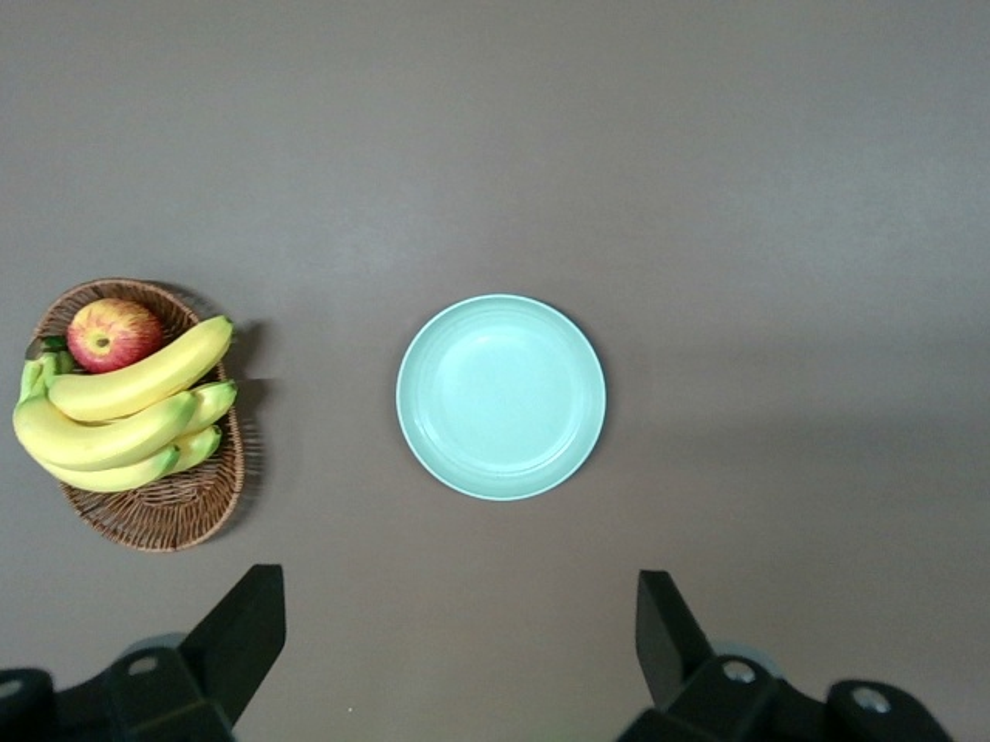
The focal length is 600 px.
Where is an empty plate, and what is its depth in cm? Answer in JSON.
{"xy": [503, 396], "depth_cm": 59.2}
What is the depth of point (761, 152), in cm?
54.4
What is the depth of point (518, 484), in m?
0.590
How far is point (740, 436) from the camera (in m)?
0.583
